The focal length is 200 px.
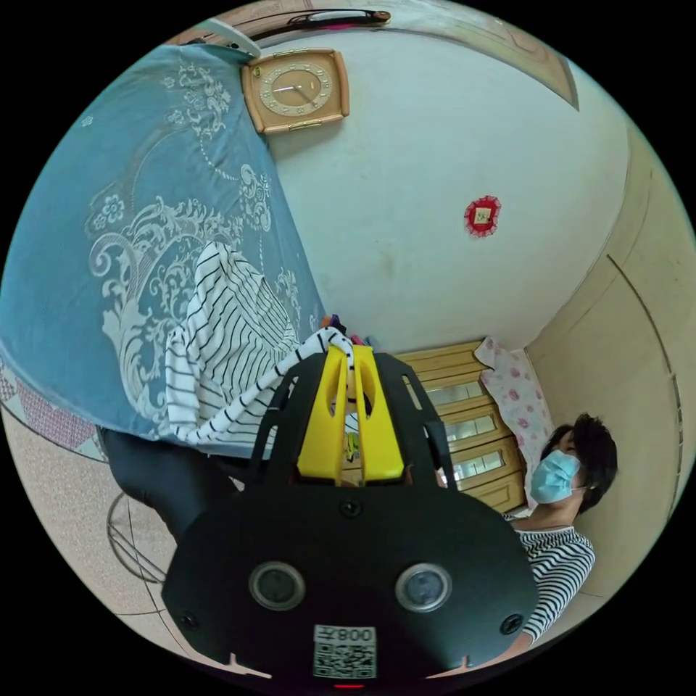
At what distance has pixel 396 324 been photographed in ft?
7.583

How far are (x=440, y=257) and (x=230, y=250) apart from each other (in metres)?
1.599

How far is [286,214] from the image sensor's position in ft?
3.322

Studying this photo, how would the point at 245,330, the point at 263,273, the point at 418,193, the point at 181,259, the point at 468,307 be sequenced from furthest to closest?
the point at 468,307
the point at 418,193
the point at 263,273
the point at 245,330
the point at 181,259

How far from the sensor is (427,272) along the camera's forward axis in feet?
5.467

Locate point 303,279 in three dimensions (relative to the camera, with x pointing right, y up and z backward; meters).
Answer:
(-0.321, 0.505, -1.299)

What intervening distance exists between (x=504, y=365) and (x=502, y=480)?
1.555m

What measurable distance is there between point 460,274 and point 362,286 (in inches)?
37.05

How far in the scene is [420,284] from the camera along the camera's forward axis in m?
1.784

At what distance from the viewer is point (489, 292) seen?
1.865 m

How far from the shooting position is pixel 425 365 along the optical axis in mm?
2688

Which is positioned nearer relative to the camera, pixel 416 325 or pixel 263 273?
pixel 263 273

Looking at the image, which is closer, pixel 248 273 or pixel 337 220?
pixel 248 273

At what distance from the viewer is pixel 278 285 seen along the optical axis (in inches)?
34.94

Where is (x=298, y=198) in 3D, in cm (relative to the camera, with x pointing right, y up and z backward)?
(-33.0, 97.6, -103.2)

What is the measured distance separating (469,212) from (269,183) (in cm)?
135.8

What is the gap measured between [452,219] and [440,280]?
0.628m

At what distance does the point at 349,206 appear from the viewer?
3.721 feet

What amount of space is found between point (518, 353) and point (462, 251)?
8.519 feet

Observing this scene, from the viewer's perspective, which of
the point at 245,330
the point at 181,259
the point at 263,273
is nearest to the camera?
the point at 181,259

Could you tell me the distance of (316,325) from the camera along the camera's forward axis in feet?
5.116

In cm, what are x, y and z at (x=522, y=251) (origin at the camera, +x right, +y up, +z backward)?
(162.8, 98.0, -137.1)

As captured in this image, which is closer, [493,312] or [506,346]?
[493,312]
